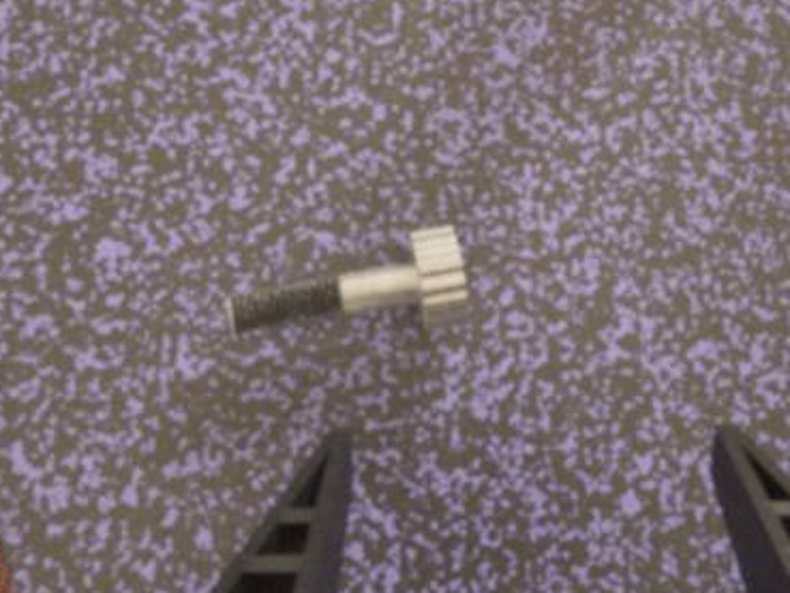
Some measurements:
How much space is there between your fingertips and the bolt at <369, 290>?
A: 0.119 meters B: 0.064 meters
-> B
